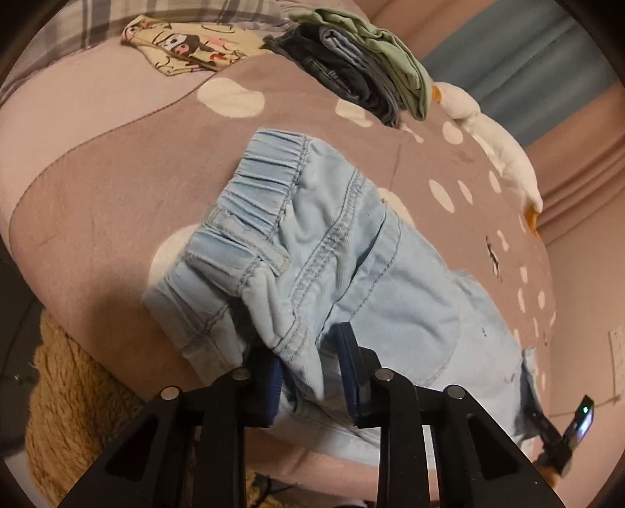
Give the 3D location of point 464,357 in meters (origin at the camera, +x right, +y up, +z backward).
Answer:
(0.144, -0.084, -0.183)

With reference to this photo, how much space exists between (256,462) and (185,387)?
56mm

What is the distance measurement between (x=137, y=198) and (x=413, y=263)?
170mm

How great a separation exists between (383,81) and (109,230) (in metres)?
0.401

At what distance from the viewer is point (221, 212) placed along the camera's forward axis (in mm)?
98

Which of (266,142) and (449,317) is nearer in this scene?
(266,142)

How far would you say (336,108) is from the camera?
0.884 feet

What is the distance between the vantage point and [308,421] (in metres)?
0.106

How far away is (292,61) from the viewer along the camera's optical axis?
0.268 metres

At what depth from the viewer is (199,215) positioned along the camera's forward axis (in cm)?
12.4

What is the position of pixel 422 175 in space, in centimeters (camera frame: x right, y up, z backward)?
(17.4, 14.6, -33.2)

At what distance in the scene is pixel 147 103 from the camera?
0.130 meters

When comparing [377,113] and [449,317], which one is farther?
[377,113]

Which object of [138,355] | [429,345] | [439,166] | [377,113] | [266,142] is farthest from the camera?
[439,166]

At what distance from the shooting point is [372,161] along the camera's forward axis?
256 millimetres

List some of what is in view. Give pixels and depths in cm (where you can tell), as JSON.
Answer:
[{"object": "printed cloth", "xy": [187, 45]}, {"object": "tan fluffy rug", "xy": [74, 398]}, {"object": "white plush goose", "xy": [496, 136], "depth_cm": 58.7}, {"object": "pants", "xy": [332, 250], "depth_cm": 12.2}]

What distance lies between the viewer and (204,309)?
90 millimetres

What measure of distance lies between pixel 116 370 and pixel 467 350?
0.269 metres
